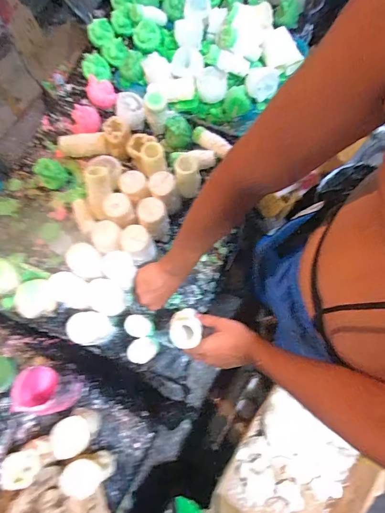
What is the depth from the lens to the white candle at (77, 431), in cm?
62.2
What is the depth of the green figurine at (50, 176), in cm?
78.2
